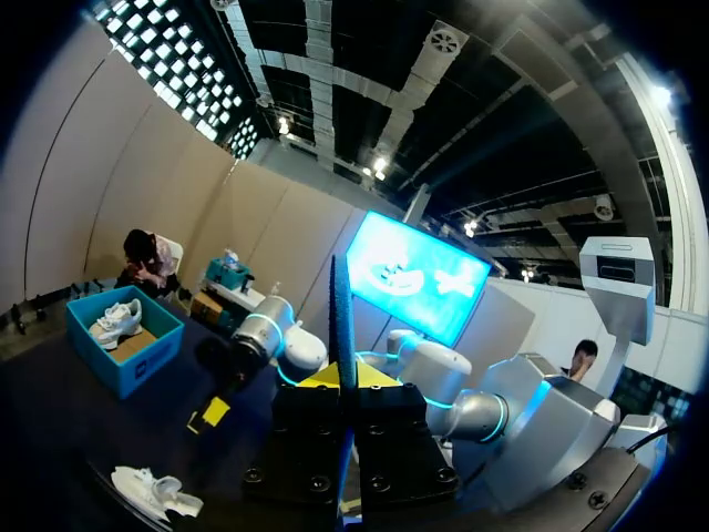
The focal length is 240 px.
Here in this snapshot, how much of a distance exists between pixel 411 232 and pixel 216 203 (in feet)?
7.42

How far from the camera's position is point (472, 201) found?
5.84 m

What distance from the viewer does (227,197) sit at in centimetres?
239.9

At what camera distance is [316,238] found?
2309 millimetres

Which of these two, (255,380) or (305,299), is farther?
(305,299)

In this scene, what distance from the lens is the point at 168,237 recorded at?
6.636 ft

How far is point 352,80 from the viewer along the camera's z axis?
3536 mm

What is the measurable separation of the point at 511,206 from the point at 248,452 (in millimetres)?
6918

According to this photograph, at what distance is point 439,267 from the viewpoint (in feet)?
5.24

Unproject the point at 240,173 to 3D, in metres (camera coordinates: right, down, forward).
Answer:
(-1.333, -1.170, 2.401)

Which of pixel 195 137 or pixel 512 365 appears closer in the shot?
pixel 512 365

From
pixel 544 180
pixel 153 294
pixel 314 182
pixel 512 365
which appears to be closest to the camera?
pixel 512 365

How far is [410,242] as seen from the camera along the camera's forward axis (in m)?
1.70

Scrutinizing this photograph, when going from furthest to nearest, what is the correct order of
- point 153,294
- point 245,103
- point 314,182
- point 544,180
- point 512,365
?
point 314,182
point 245,103
point 544,180
point 153,294
point 512,365

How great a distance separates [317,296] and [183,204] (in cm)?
184.9

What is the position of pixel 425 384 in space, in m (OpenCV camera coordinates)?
(0.121, 0.185, 0.341)

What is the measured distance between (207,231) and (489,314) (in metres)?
3.34

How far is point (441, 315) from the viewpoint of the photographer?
155.2 centimetres

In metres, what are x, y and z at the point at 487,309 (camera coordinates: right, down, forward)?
(1.439, 0.408, 2.173)

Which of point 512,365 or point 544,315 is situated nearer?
point 512,365

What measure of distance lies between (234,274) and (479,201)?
6.28m

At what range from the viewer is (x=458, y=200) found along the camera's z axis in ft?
20.27

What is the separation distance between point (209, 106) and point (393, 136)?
15.690ft
